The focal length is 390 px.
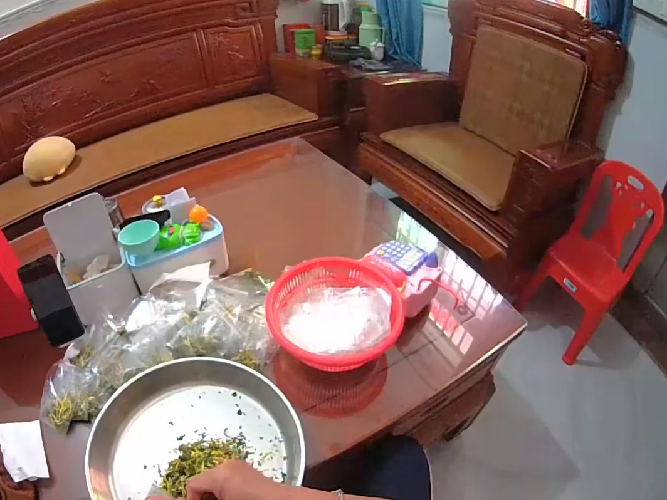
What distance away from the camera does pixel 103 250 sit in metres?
0.737

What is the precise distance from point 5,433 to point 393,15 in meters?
2.595

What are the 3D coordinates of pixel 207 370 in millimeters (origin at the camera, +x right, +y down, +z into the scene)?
(-202, 195, 575)

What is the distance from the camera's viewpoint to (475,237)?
1360 millimetres

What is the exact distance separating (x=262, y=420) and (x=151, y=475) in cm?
19.8

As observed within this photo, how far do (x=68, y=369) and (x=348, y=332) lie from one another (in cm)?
51.0

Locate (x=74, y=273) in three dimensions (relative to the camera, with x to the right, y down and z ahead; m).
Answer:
(-0.549, 0.040, 0.685)

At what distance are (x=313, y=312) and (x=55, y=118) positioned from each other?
6.169 ft

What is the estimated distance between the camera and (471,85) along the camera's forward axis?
1753mm

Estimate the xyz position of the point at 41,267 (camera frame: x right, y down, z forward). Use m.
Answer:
(-0.515, 0.019, 0.542)

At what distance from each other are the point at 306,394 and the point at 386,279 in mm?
244

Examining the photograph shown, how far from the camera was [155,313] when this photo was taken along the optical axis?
62.7 centimetres

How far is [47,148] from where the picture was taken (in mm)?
1365

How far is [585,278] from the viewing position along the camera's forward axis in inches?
49.85

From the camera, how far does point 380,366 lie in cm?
72.9

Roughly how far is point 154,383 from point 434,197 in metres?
1.247

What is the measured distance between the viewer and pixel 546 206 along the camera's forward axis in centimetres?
118.2

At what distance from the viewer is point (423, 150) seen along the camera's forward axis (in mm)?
1581
